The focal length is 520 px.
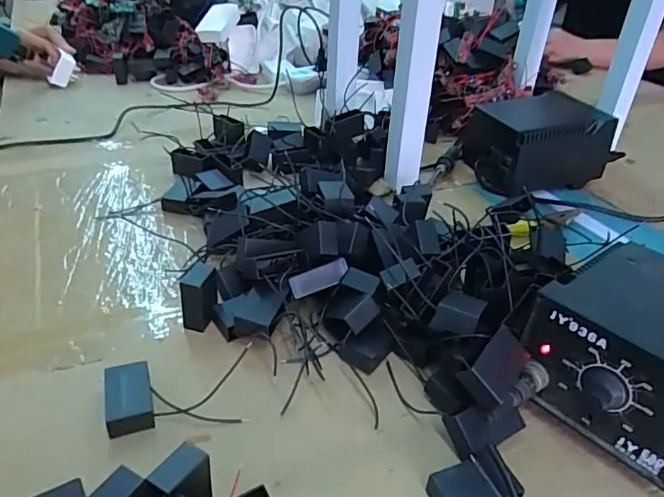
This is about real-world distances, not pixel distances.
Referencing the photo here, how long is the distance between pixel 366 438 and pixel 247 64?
34.42 inches

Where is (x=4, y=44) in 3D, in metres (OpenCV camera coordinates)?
(-0.527, -0.328, 0.830)

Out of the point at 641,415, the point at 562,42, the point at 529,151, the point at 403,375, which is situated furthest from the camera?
the point at 562,42

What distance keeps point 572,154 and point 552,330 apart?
38.3 centimetres

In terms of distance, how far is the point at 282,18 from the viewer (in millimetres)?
972

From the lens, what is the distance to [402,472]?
1.064 feet

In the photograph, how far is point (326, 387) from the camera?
1.231 ft

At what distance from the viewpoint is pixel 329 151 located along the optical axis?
0.657 metres

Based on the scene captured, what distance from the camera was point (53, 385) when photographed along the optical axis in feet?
1.208

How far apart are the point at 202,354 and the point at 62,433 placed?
0.105 m

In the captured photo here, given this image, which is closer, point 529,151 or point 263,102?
point 529,151

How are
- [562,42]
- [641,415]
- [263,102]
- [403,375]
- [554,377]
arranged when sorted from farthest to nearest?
1. [562,42]
2. [263,102]
3. [403,375]
4. [554,377]
5. [641,415]

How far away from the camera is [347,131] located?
2.085 feet

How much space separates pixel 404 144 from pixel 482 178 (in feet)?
0.493

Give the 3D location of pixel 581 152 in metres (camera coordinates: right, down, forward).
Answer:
(0.311, -0.120, 0.644)

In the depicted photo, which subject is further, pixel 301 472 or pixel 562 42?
pixel 562 42

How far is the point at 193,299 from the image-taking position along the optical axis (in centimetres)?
39.8

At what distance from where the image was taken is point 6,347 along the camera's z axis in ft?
1.279

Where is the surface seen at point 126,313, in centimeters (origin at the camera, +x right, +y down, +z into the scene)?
(-17.3, 5.4, 43.2)

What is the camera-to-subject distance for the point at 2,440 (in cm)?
32.9

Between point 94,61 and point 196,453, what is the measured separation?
0.911 meters

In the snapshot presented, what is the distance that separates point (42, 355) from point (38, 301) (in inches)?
3.04

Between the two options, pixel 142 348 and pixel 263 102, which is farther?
pixel 263 102
